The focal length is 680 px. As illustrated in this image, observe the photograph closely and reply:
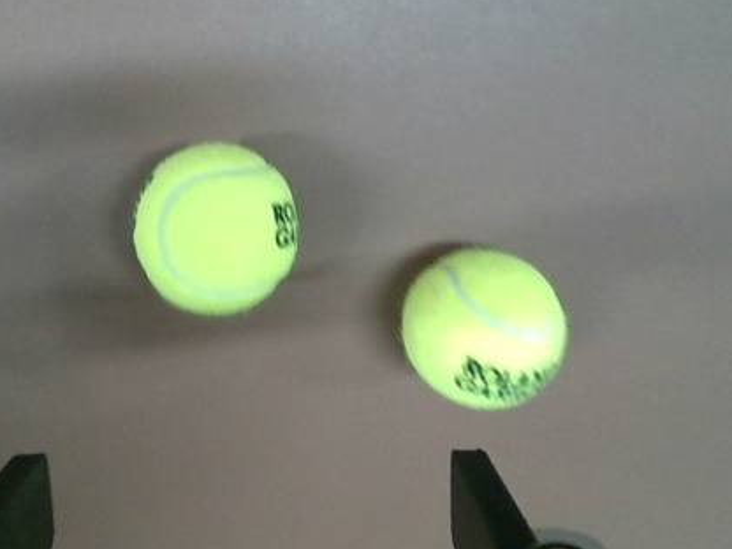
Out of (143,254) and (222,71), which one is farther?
(222,71)

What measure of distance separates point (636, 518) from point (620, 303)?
4.90 inches

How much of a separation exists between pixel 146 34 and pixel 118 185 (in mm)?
66

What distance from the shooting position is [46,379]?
0.312 meters

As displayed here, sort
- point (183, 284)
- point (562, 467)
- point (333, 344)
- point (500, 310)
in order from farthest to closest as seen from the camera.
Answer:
point (562, 467)
point (333, 344)
point (500, 310)
point (183, 284)

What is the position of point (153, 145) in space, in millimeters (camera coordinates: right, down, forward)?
(-92, -56, 285)

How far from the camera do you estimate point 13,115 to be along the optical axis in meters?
0.272

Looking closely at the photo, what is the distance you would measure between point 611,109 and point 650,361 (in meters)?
0.128

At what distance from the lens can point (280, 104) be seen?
287mm

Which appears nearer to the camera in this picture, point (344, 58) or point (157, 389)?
point (344, 58)

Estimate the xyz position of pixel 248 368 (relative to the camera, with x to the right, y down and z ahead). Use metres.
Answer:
(-0.056, 0.044, 0.325)

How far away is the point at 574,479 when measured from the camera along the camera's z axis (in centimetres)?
37.3

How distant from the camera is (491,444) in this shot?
0.358 meters

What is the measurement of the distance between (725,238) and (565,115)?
10.2 centimetres

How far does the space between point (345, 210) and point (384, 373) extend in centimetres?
8.4

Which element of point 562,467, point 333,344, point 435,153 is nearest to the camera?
point 435,153

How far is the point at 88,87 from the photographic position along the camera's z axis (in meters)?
0.273

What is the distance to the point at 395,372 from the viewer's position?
33.7 cm

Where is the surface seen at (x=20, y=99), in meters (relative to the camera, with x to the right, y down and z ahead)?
(-0.147, -0.074, 0.270)

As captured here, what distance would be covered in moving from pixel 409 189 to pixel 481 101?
50 millimetres

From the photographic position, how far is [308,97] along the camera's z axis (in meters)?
0.288

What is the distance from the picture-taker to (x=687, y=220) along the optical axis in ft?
1.093
